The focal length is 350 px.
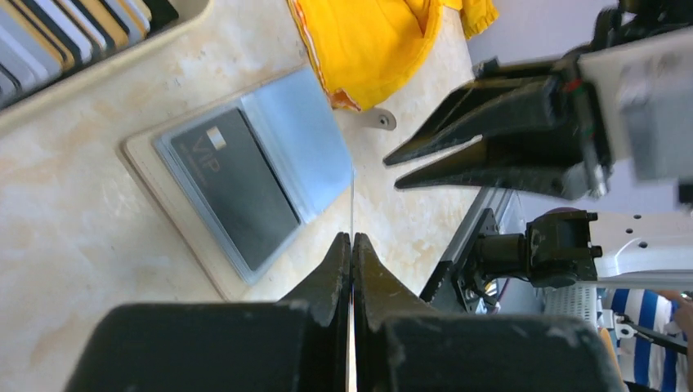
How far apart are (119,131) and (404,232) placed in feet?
0.897

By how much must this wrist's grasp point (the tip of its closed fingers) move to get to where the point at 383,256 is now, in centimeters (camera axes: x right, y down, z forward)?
(3.0, 3.8, 18.6)

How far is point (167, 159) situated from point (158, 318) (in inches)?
6.43

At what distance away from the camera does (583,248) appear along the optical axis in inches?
16.00

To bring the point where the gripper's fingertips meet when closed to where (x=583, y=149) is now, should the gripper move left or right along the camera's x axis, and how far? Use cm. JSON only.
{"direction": "right", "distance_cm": 12.1}

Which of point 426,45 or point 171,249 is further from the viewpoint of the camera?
point 426,45

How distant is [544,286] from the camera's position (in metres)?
0.447

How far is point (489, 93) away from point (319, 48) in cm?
14.1

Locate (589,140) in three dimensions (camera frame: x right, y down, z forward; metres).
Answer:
(0.124, -0.029, 0.183)

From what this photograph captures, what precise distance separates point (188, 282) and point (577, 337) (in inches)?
7.51

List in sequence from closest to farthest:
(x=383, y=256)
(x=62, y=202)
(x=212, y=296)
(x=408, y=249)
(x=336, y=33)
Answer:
(x=62, y=202)
(x=212, y=296)
(x=336, y=33)
(x=383, y=256)
(x=408, y=249)

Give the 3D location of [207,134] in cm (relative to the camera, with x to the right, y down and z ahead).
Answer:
(-7.9, -3.4, 19.3)

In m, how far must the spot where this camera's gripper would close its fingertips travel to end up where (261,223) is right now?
0.087

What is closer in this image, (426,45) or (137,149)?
(137,149)

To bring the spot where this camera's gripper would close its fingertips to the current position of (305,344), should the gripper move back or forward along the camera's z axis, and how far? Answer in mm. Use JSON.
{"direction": "back", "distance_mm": 115}

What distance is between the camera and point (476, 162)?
242 millimetres

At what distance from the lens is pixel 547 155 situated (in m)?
0.207

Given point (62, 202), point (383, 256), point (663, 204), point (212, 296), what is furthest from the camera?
point (663, 204)

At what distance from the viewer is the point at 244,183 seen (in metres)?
0.209

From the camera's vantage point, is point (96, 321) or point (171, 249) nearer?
point (96, 321)

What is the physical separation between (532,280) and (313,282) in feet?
1.439

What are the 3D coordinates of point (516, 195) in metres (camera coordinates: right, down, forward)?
(0.364, -0.001, 0.777)

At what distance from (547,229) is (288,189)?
1.177ft

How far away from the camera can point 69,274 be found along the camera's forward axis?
0.146 meters

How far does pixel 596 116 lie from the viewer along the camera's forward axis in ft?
0.594

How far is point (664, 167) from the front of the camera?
131mm

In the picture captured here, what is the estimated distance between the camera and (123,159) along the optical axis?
168 millimetres
